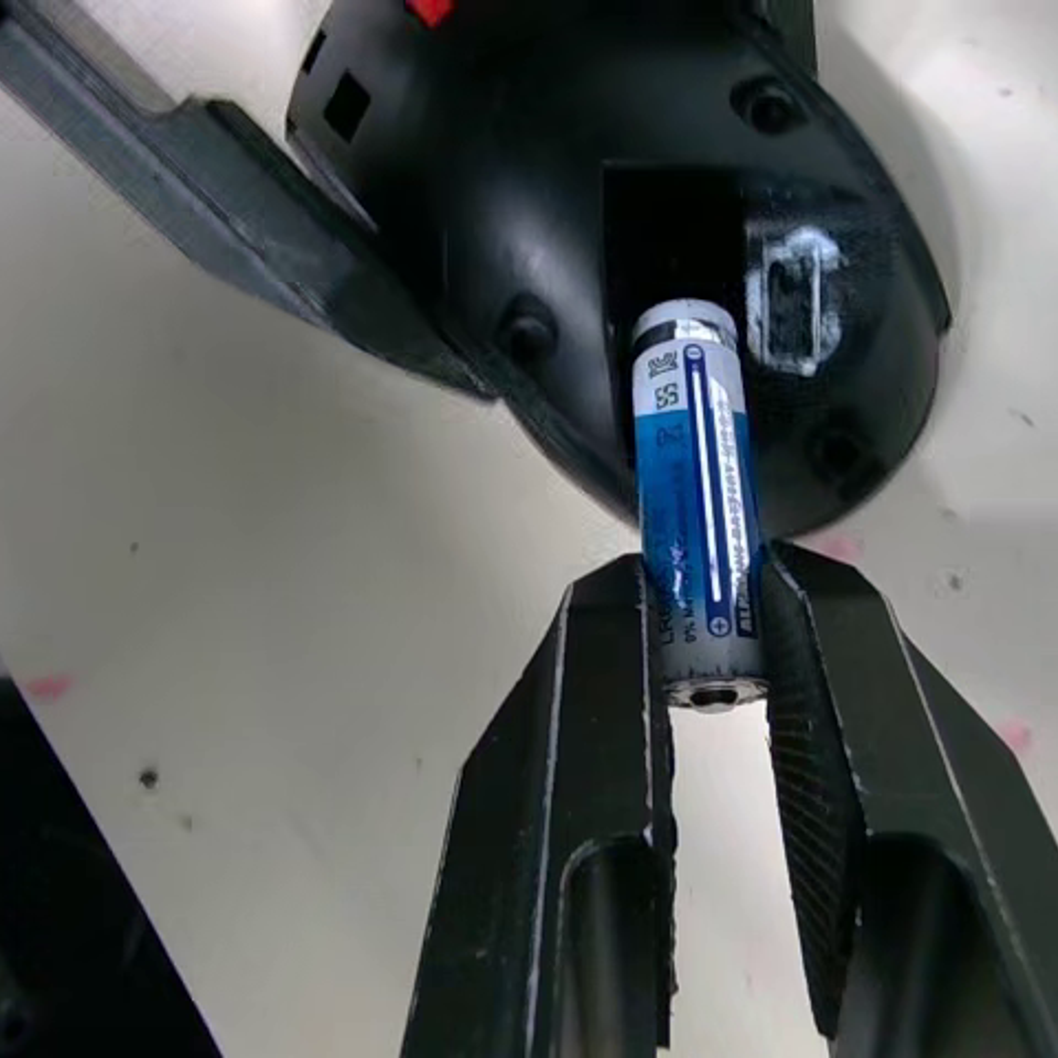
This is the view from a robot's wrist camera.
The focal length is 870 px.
the battery real-world length:
4.9 cm.
grip width for the battery:
1.3 cm.
the battery observed depth:
9.4 cm.
